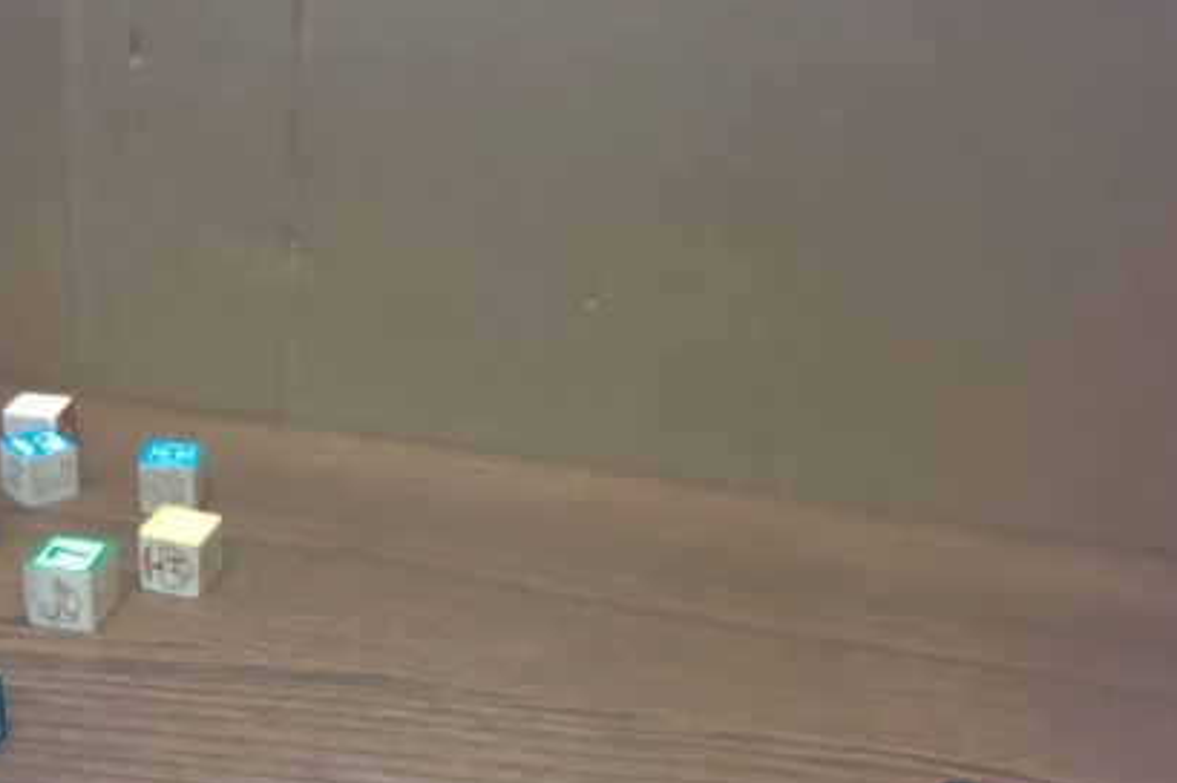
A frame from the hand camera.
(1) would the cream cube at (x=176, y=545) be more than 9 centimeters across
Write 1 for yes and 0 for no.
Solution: 0
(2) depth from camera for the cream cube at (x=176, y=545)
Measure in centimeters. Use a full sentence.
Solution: The range from the camera to the cream cube at (x=176, y=545) is 43.5 centimeters.
